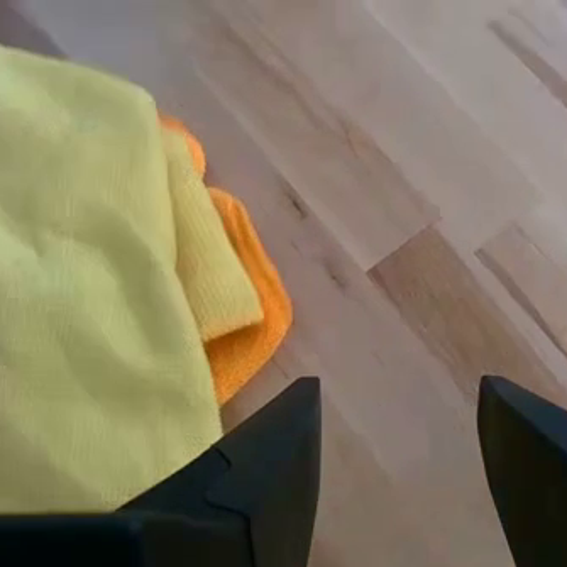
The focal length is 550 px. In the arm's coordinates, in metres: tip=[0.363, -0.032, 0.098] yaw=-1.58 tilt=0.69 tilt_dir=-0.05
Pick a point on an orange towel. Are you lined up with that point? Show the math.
Orange towel: at (241, 349)
Spot straight below the gripper: (374, 446)
Gap right in the picture ≈ -0.049 m
Gap up in the picture ≈ 0.033 m
Picture right, in the arm's axes = (cos(yaw), sin(yaw)) = (cos(-1.58), sin(-1.58)) = (-0.009, -1.000)
Picture up, in the arm's axes = (-sin(yaw), cos(yaw)) = (1.000, -0.009)
Move = gap right * picture right + gap up * picture up = -0.049 * (-0.009, -1.000) + 0.033 * (1.000, -0.009) = (0.033, 0.049) m
Target = tip + move = (0.363, -0.032) + (0.033, 0.049) = (0.396, 0.017) m
Distance to move = sqrt(0.033^2 + 0.049^2) = 0.059 m
Lined up (within 0.02 m)? 0.059 >= 0.02, so no
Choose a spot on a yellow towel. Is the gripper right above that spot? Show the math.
Yellow towel: at (19, 259)
Spot straight below the gripper: (374, 446)
Gap right in the picture ≈ -0.110 m
Gap up in the picture ≈ 0.049 m
Picture right, in the arm's axes = (cos(yaw), sin(yaw)) = (cos(-1.58), sin(-1.58)) = (-0.009, -1.000)
Picture up, in the arm's axes = (-sin(yaw), cos(yaw)) = (1.000, -0.009)
Move = gap right * picture right + gap up * picture up = -0.110 * (-0.009, -1.000) + 0.049 * (1.000, -0.009) = (0.050, 0.110) m
Target = tip + move = (0.363, -0.032) + (0.050, 0.110) = (0.413, 0.078) m
Distance to move = sqrt(0.050^2 + 0.110^2) = 0.121 m
Lined up (within 0.02 m)? 0.121 >= 0.02, so no
